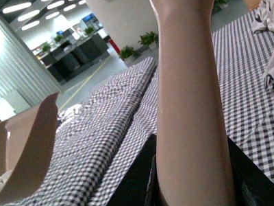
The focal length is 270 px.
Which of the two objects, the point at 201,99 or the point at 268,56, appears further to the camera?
the point at 268,56

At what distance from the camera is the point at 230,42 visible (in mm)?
1285

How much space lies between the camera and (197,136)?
0.083 metres

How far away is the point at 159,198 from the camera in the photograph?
0.082m

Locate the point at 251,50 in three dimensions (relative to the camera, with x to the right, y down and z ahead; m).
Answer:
(0.465, -0.213, 1.061)

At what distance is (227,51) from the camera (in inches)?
47.34

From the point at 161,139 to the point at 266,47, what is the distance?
105.6 centimetres

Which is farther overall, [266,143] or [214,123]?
[266,143]

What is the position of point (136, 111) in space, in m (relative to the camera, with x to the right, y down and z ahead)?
(0.001, 0.040, 1.346)

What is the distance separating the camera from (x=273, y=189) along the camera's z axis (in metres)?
0.069

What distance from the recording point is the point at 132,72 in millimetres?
1744

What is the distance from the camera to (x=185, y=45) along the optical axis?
98mm

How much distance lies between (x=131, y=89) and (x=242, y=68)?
0.651 metres

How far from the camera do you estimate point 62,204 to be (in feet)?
2.842

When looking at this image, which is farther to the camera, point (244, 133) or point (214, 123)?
point (244, 133)
